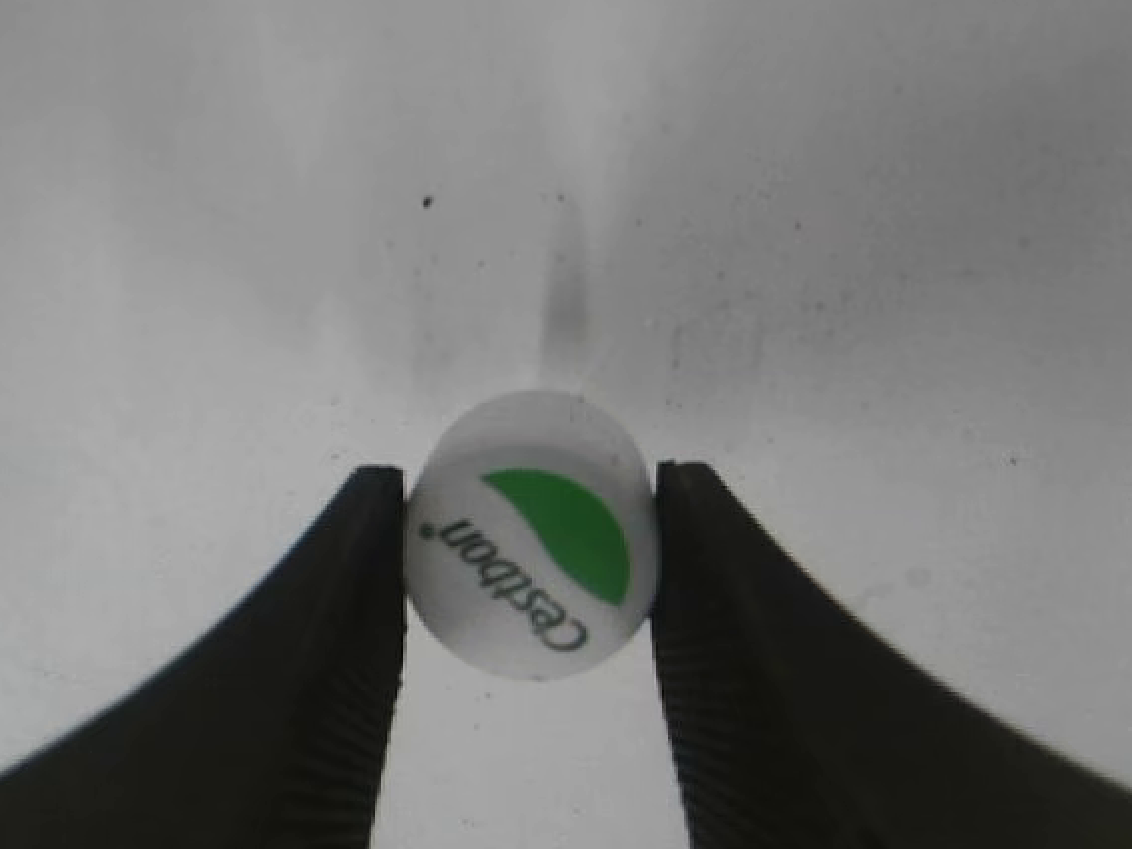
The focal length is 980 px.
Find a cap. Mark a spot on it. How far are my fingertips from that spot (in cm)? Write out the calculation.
Where the fingertips would meet: at (533, 538), depth ≈ 12.1 cm
Cap: at (535, 561), depth ≈ 11.2 cm
Forward = object depth - fingertip depth = 11.2 - 12.1 = -0.9 cm
Right of the fingertips ≈ 0.0 cm
Down from the fingertips ≈ 0.1 cm
Straight-line distance = sqrt(forward^2 + right^2 + down^2) = sqrt((-0.9)^2 + 0.0^2 + 0.1^2) = 0.9 cm
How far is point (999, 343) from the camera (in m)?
0.14
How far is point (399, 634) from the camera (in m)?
0.11
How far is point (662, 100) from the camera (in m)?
0.14
